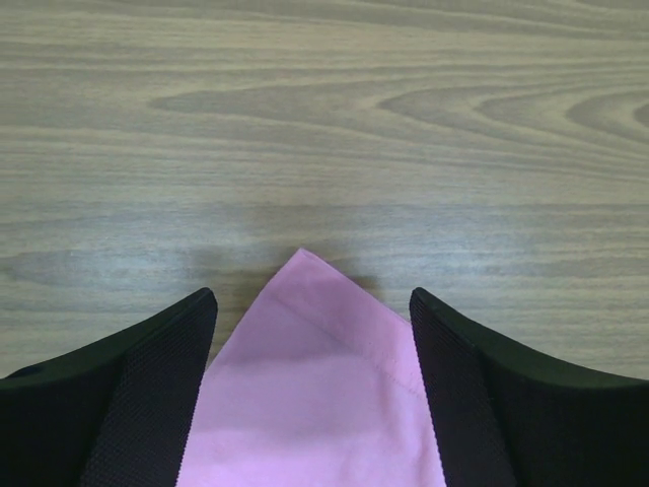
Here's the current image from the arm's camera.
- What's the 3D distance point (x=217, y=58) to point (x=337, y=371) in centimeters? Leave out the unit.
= 14.6
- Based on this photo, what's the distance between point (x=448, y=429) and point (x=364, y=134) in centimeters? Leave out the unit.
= 12.3
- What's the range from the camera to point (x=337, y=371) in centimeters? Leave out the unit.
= 17.7
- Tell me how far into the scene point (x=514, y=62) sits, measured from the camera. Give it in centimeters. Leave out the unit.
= 18.3
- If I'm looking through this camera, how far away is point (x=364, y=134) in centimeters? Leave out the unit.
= 17.6
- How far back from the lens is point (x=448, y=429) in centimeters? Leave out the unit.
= 10.4
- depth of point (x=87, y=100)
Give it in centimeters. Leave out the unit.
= 16.3
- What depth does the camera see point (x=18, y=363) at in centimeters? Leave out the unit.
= 16.2
